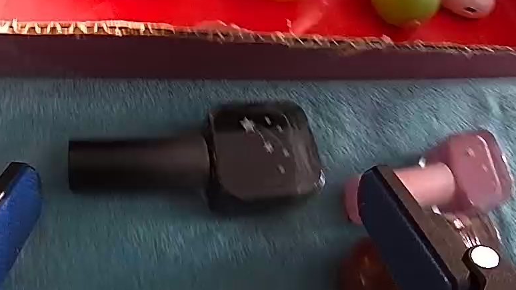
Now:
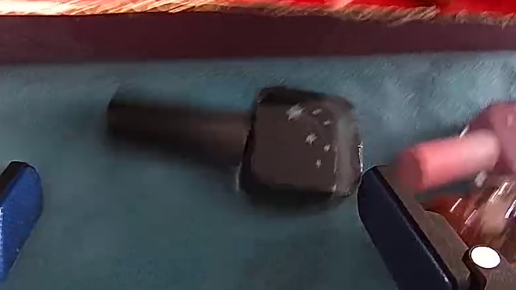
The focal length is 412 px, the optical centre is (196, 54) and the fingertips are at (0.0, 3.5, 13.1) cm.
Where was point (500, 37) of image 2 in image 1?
[469, 65]
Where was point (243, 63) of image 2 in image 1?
[194, 84]
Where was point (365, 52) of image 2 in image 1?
[320, 78]
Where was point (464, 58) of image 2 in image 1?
[430, 85]
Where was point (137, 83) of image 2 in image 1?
[90, 99]
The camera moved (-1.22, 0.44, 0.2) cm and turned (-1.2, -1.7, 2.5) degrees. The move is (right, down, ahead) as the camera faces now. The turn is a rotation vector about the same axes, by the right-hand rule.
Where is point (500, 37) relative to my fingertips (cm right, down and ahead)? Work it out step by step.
Match in image 1: (469, 65)
Lens distortion: too large to triangulate
Estimated depth ≈ 15.0 cm
Right of the camera ≈ 13.8 cm
Down from the camera ≈ -0.8 cm
Offset = (right, down, depth) - fingertips = (13.8, -0.8, 15.0) - (0.0, 3.5, 13.1) = (13.8, -4.3, 1.9) cm
Between the fingers? no
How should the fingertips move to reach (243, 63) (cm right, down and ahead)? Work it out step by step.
Match in image 1: (194, 84)
Lens distortion: small
Corrected for the turn = (194, 84) rotated by (1.2, 1.7, -2.5) degrees = (207, 75)
Parallax in x = 207 - 243 = -36 px
Pixels from centre = 207 - 196 = 11 px
Depth = (focal length × move right - pixels from centre × move ahead) / parallax = (412 × (-1.22) - 11 × 0.2) / (-36) = (-502.64 - 2.2) / (-36) = -504.84 / (-36) = 14.0 cm
Right of the camera = (x - centre x) × depth / focal length = (243 - 196) × 14.0 / 412 = 1.6 cm
Down from the camera = (y - centre y) × depth / focal length = (63 - 54) × 14.0 / 412 = 0.3 cm
Offset = (right, down, depth) - fingertips = (1.6, 0.3, 14.0) - (0.0, 3.5, 13.1) = (1.6, -3.2, 0.9) cm
Between the fingers? no
